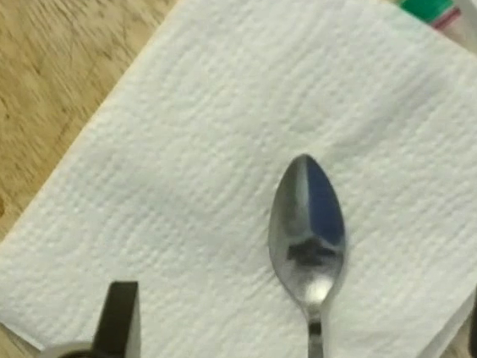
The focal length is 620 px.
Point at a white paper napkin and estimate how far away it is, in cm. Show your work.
Location: (189, 168)
Endpoints: (111, 93), (452, 336)
Size in pixels = √((452 − 111)² + (336 − 93)²) = 419 px
Actual size ≈ 14.8 cm
Distance from the camera = focal length × actual size ÷ size in pixels = 620 × 14.8 ÷ 419 = 21.9 cm
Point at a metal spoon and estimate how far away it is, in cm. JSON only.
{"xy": [309, 236], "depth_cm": 20.6}
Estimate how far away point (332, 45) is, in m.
0.210
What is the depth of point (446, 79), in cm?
20.7
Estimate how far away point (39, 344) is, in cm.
23.2
